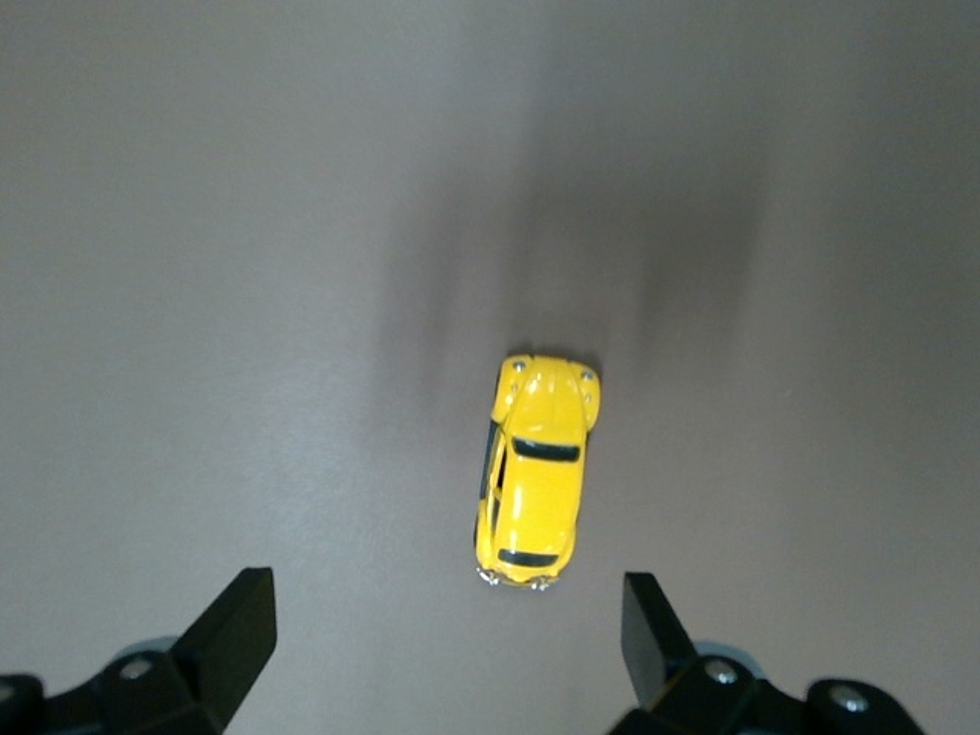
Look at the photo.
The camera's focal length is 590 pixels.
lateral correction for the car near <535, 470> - Right
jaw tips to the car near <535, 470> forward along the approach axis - 88 millimetres
